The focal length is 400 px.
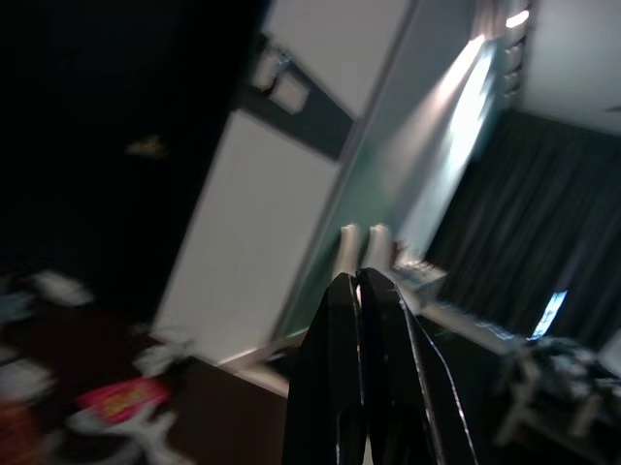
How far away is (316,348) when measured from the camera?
0.08 meters

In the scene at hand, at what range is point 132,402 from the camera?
1.195ft

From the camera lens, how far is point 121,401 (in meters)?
0.36

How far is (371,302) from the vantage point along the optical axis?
0.09 meters

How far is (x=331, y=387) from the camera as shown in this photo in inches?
2.63

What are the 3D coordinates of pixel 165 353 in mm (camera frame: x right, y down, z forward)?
(-179, 146, 464)

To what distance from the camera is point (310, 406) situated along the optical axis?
67 millimetres

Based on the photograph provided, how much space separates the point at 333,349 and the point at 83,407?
1.169ft

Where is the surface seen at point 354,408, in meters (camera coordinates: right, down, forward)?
(0.006, 0.029, 0.064)

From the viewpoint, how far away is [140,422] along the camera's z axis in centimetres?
34.6

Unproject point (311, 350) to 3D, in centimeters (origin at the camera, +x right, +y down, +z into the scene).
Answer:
(-0.1, 2.3, 7.7)

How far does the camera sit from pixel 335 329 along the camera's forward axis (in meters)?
0.08

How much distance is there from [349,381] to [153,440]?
1.113 feet

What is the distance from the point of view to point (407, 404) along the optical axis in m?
0.06
